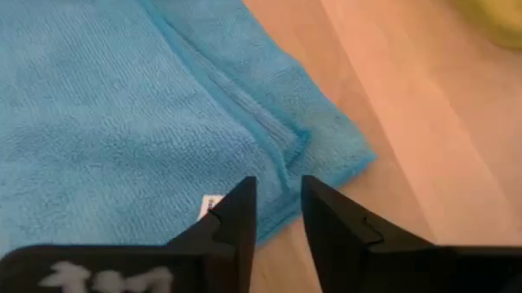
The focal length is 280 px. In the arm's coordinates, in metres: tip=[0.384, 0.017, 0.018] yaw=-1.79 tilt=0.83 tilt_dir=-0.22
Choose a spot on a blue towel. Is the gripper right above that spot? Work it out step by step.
Blue towel: pixel (145, 102)
Going straight down, the gripper lands at: (273, 200)
Offset right in the picture: about -0.065 m
Offset up in the picture: about 0.047 m
Picture right, in the arm's axes = (cos(yaw), sin(yaw)) = (cos(-1.79), sin(-1.79)) = (-0.217, -0.976)
Picture up, in the arm's axes = (-sin(yaw), cos(yaw)) = (0.976, -0.217)
Move = offset right * picture right + offset up * picture up = -0.065 * (-0.217, -0.976) + 0.047 * (0.976, -0.217) = (0.060, 0.053) m
New position = tip + move = (0.384, 0.017) + (0.060, 0.053) = (0.444, 0.070) m
Distance to move = sqrt(0.060^2 + 0.053^2) = 0.080 m
Lined up (within 0.02 m)? 0.080 >= 0.02, so no
